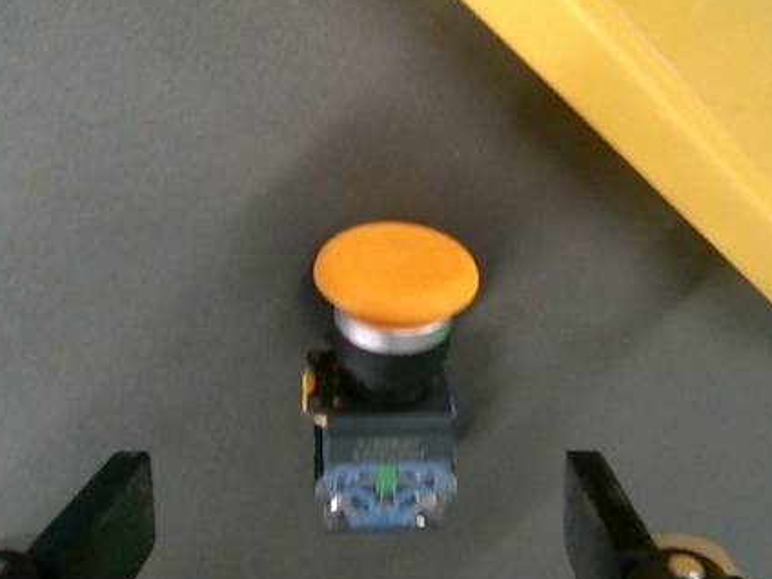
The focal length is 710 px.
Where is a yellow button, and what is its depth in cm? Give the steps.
Pixel: (396, 275)
Edges: (314, 274), (477, 274)
Span in the image = 477 − 314 = 163 px
Actual span ≈ 3.9 cm
Distance = focal length × actual span / span in the image = 710 × 3.9 / 163 = 17.0 cm
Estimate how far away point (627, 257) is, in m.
0.20
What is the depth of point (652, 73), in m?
0.15
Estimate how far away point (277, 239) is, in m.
0.18
